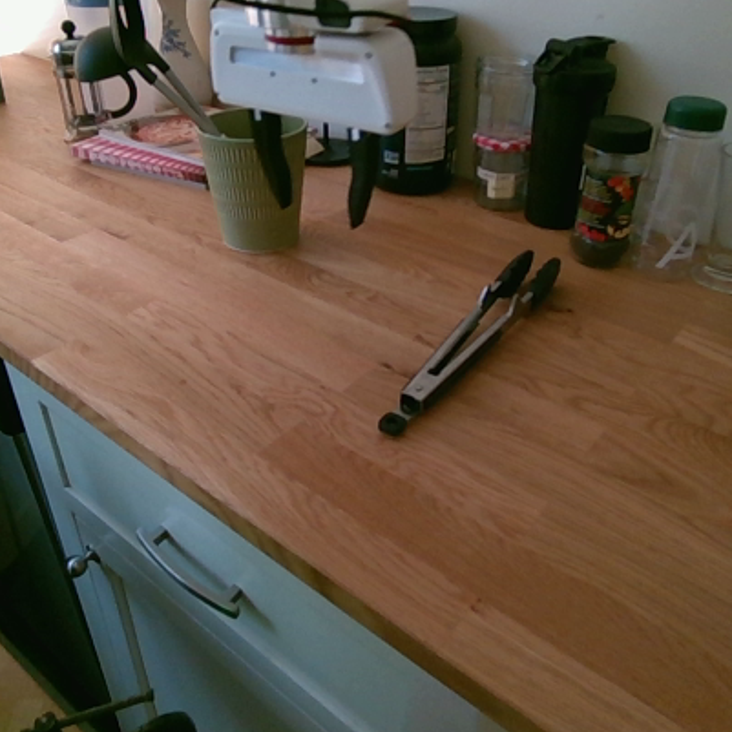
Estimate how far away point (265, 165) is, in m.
0.673
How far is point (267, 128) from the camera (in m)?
0.649
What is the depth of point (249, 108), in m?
0.651
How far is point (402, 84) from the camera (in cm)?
55.6
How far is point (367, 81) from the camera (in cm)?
55.2
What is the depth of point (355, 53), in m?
0.544
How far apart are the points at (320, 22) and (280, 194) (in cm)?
19.1
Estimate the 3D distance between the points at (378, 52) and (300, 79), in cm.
8.8
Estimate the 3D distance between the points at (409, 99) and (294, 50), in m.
0.103
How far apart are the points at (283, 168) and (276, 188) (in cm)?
2.0
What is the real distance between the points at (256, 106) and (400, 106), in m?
0.147
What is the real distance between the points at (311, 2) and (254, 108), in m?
0.140
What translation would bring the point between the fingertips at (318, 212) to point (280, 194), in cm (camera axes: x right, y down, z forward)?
-3.7, -1.9, 0.9
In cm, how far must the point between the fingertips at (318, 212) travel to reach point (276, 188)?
4.6
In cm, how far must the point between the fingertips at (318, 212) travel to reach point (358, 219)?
4.8
